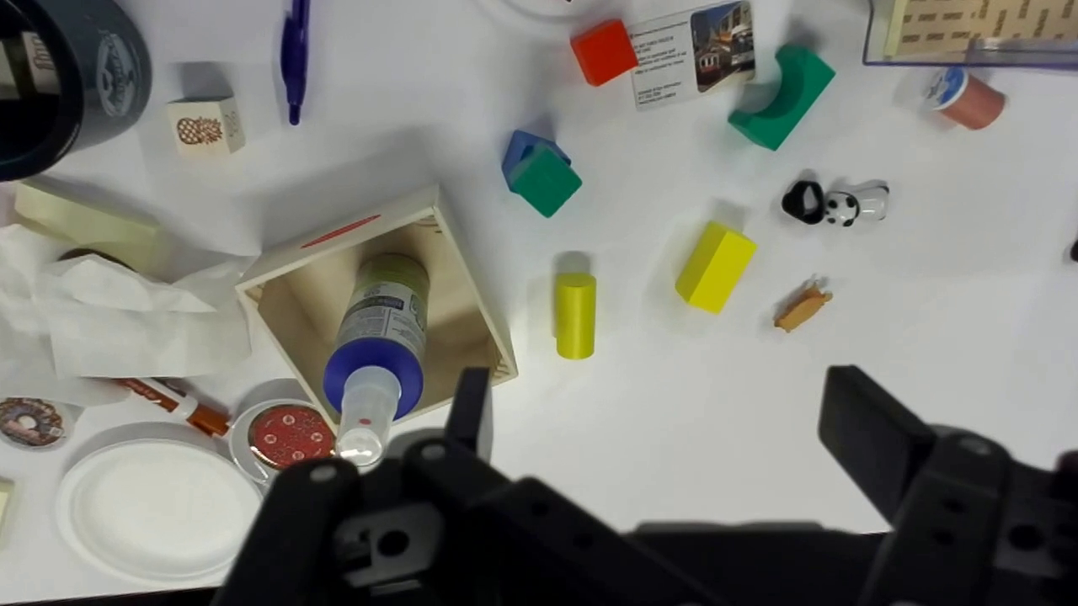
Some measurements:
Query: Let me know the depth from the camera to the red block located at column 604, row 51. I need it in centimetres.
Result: about 37.3cm
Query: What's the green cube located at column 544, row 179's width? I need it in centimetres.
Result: about 3.3cm
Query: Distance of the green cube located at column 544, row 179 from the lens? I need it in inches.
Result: about 13.4in
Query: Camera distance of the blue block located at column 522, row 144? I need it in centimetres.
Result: about 37.3cm
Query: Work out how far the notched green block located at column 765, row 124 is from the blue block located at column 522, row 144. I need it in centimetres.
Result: about 16.4cm
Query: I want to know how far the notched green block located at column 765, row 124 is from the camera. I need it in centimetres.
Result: about 40.8cm
